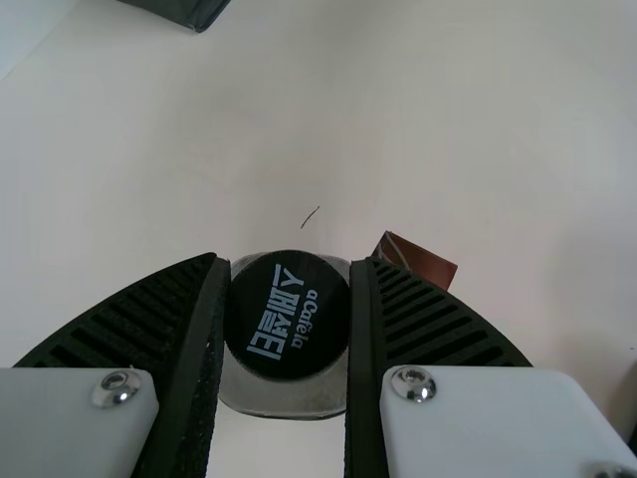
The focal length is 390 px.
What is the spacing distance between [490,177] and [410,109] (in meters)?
0.086

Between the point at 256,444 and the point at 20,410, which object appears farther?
the point at 256,444

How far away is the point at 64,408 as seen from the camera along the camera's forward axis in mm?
62

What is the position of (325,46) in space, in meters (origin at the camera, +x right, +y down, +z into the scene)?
(0.007, -0.168, 0.348)

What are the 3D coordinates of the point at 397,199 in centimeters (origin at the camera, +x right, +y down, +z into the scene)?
(6.1, -2.6, 30.0)

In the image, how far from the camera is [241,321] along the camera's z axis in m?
0.111

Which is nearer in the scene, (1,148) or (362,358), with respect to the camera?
(362,358)

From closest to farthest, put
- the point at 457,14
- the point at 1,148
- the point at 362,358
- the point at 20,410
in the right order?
the point at 20,410 < the point at 362,358 < the point at 1,148 < the point at 457,14

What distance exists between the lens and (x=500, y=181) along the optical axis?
0.302 m

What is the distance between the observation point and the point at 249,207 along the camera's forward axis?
301mm

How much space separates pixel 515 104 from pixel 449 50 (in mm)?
75

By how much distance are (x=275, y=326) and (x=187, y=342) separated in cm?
2.9

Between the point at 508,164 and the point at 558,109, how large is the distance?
73 mm

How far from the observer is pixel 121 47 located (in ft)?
1.158

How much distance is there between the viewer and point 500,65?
33.7 cm

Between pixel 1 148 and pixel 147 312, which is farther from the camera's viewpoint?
pixel 1 148

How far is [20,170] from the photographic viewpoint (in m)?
0.315

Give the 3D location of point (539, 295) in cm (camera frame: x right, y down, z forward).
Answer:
(15.8, 4.4, 27.5)

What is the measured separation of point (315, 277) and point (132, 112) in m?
0.293

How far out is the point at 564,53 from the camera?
13.37 inches

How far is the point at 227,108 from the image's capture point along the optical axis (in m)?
0.330

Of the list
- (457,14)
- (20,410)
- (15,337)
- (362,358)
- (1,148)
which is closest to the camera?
(20,410)

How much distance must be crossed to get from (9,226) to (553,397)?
36.8cm
